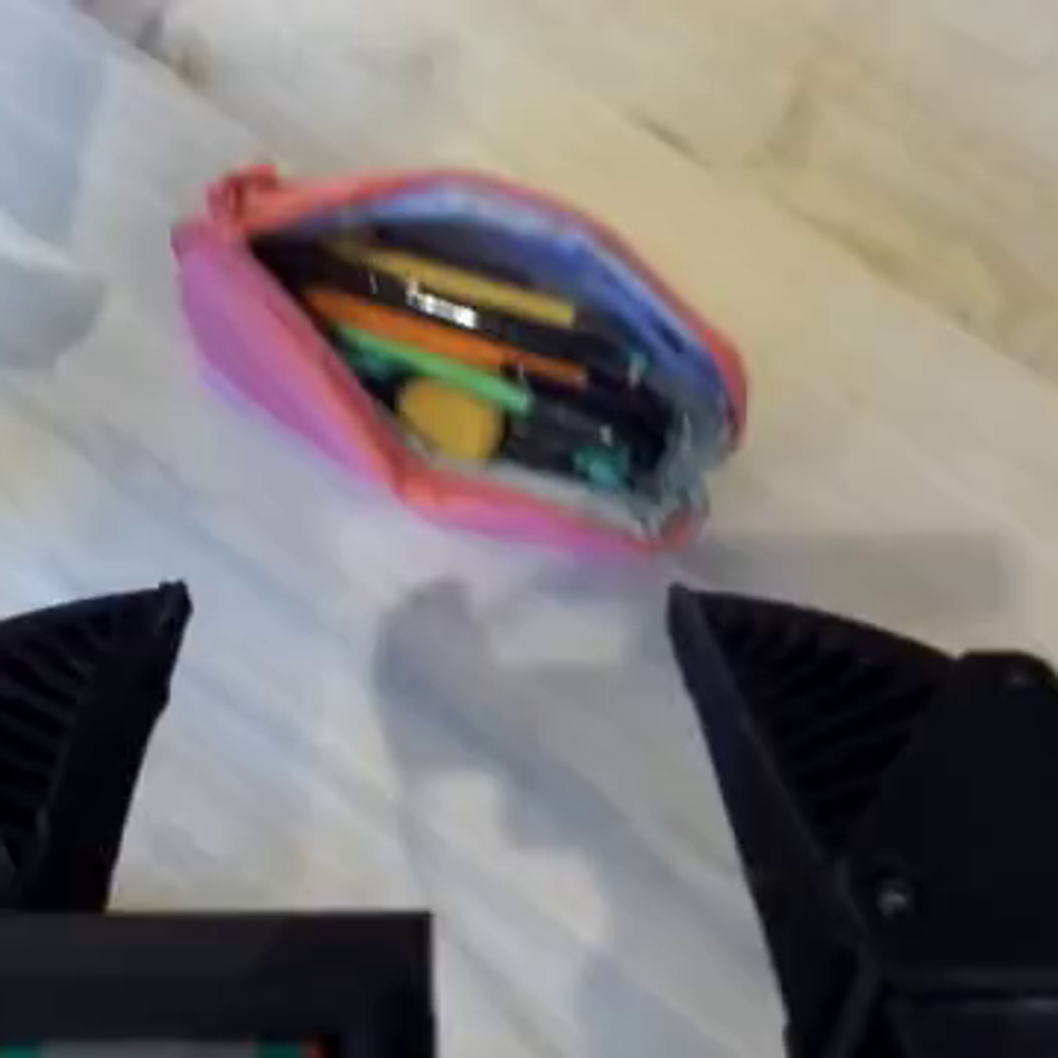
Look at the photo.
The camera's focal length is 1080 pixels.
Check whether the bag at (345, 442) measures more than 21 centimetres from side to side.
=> no
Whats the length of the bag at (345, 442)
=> 20.1 centimetres
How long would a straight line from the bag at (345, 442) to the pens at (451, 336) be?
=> 6.2 centimetres
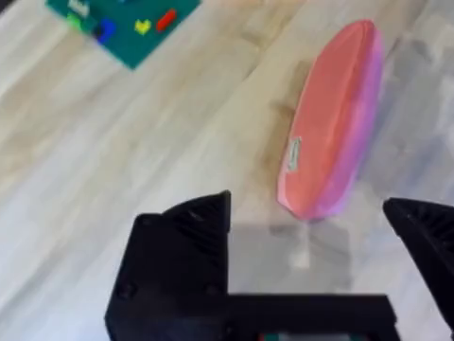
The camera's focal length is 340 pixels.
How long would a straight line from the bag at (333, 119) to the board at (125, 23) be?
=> 29.9 centimetres
